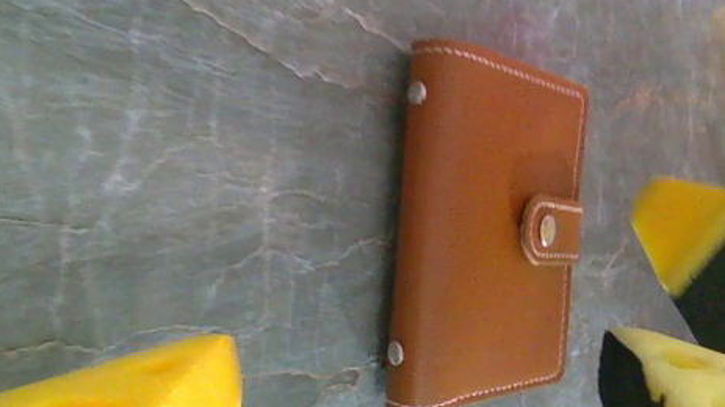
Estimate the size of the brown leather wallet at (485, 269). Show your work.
Real size ~ 10.3 cm
Edge pixels: (475, 400), (502, 55)
Size in pixels = sqrt((502 - 475)**2 + (400 - 55)**2) = 346 px
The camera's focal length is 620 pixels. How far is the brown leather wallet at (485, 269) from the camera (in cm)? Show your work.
Depth = focal length * real size / size in pixels = 620 * 10.3 / 346 = 18.5 cm
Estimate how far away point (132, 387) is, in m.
0.07
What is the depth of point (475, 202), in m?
0.18
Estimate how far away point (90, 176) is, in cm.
12.5
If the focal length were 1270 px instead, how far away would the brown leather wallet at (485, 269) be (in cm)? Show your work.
Depth = focal length * real size / size in pixels = 1270 * 10.3 / 346 = 37.8 cm
